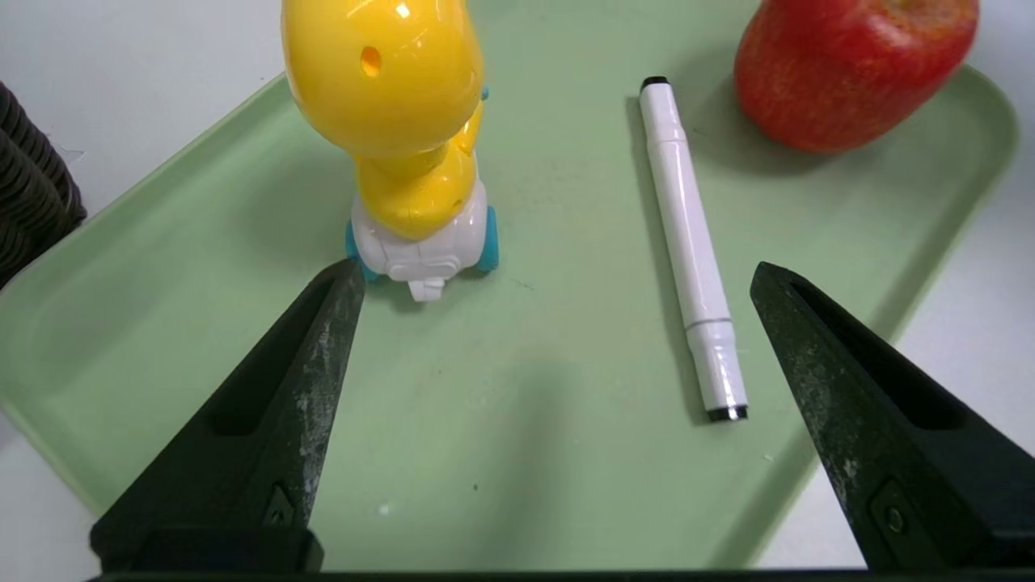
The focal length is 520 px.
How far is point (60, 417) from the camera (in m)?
0.189
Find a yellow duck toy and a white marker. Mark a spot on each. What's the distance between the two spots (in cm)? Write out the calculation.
Yellow duck toy: pixel (382, 55), depth ≈ 11.4 cm
White marker: pixel (695, 269), depth ≈ 20.1 cm
Gap across the image ≈ 10.7 cm
Depth gap = 20.1 − 11.4 = 8.7 cm
Distance = √(gap across the image² + depth gap²) = √(10.7² + 8.7²) = 13.8 cm
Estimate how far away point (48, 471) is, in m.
0.185
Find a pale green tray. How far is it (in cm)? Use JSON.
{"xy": [530, 455], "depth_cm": 19.1}
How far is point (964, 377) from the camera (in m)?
0.207
